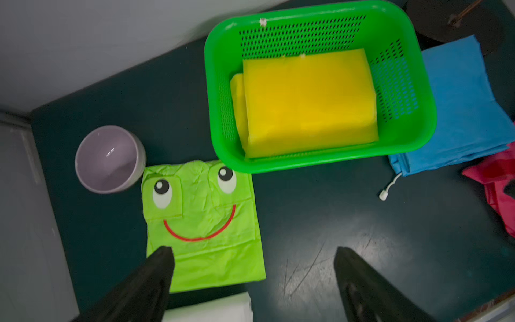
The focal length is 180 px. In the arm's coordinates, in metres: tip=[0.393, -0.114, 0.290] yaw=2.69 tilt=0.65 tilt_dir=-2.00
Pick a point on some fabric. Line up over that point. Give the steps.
Fabric: at (199, 201)
Going straight down, the gripper lands at: (258, 209)
Offset right in the image ≈ -0.116 m
Offset up in the image ≈ 0.016 m
Image right, in the arm's axes = (cos(yaw), sin(yaw)) = (cos(2.69), sin(2.69)) = (-0.900, 0.436)
Image up, in the arm's axes = (-sin(yaw), cos(yaw)) = (-0.436, -0.900)
Move = offset right × image right + offset up × image up = -0.116 × (-0.900, 0.436) + 0.016 × (-0.436, -0.900) = (0.097, -0.065) m
Target = tip + move = (0.393, -0.114) + (0.097, -0.065) = (0.490, -0.179) m
Length of the move = √(0.097² + (-0.065)²) = 0.117 m
Lined up already (within 0.02 m)? 0.117 ≥ 0.02, so no
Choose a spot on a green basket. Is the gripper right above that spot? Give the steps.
Green basket: at (372, 26)
Going straight down, the gripper lands at: (258, 209)
Offset right in the image ≈ 0.214 m
Offset up in the image ≈ 0.313 m
Image right, in the arm's axes = (cos(yaw), sin(yaw)) = (cos(2.69), sin(2.69)) = (-0.900, 0.436)
Image up, in the arm's axes = (-sin(yaw), cos(yaw)) = (-0.436, -0.900)
Move = offset right × image right + offset up × image up = 0.214 × (-0.900, 0.436) + 0.313 × (-0.436, -0.900) = (-0.329, -0.188) m
Target = tip + move = (0.393, -0.114) + (-0.329, -0.188) = (0.064, -0.302) m
Length of the move = √((-0.329)² + (-0.188)²) = 0.379 m
Lined up (within 0.02 m)? 0.379 ≥ 0.02, so no
